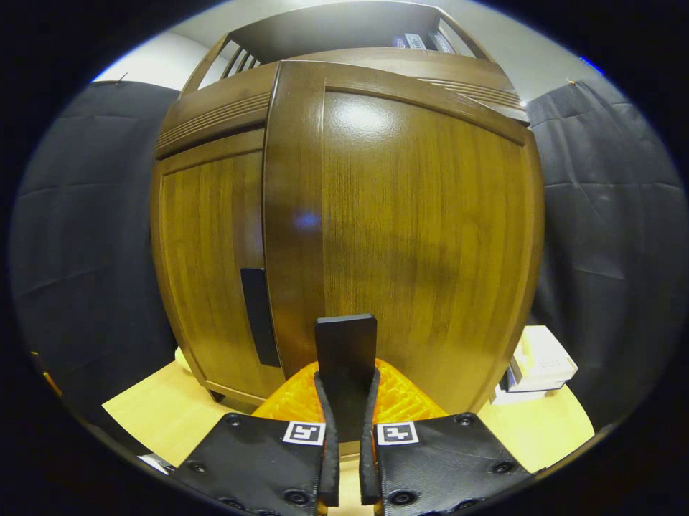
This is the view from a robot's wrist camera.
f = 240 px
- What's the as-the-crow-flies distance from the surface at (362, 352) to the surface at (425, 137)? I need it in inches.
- 5.9 in
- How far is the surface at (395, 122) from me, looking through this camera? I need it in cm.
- 12.0 cm
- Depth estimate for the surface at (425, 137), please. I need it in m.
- 0.122 m
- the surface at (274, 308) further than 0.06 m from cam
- yep
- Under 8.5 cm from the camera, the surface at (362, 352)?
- nope
